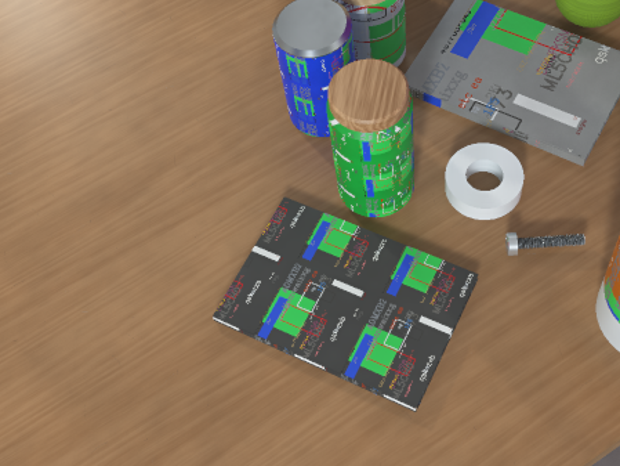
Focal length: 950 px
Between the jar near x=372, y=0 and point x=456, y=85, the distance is 12 cm.
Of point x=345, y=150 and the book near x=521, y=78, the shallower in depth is point x=345, y=150.
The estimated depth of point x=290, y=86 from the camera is 81 cm.
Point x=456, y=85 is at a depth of 86 cm.
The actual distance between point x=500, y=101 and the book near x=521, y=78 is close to 3 cm.
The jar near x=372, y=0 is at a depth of 80 cm.
